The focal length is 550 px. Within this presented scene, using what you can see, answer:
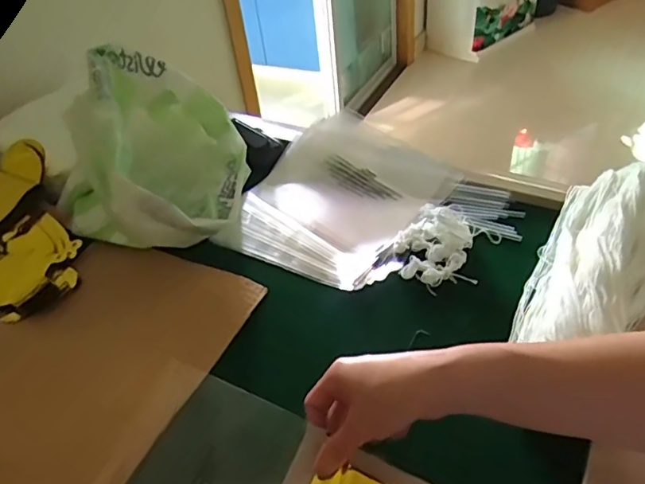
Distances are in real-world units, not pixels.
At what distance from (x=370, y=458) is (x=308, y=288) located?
20.0cm

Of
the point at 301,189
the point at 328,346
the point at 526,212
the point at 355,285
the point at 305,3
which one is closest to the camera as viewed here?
the point at 328,346

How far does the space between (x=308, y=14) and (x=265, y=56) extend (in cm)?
36.6

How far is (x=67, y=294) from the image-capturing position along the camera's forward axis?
582mm

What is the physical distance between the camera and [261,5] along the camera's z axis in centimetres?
257.8

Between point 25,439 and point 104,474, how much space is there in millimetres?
82

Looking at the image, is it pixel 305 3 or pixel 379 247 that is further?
pixel 305 3

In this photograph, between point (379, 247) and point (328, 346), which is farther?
point (379, 247)

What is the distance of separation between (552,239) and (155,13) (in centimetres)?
122.7

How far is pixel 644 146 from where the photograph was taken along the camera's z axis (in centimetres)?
201.4

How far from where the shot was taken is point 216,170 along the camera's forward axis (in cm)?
63.4

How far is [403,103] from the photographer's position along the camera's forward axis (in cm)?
249.2

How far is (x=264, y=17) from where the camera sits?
2.609 meters

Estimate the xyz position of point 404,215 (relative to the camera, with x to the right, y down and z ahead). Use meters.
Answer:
(0.093, -0.030, 0.624)

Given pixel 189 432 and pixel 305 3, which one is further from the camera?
pixel 305 3

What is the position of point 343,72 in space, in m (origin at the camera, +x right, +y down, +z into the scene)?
(0.093, -0.734, 2.365)

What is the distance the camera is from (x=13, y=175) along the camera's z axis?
2.382ft

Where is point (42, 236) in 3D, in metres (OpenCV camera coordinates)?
(-0.325, -0.007, 0.637)

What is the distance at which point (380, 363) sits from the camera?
379 mm

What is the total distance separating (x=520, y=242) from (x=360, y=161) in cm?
22.4

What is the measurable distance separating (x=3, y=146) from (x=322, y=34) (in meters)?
1.654

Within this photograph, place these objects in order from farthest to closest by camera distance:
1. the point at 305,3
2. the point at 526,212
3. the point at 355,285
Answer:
the point at 305,3 → the point at 526,212 → the point at 355,285

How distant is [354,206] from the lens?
0.653 metres
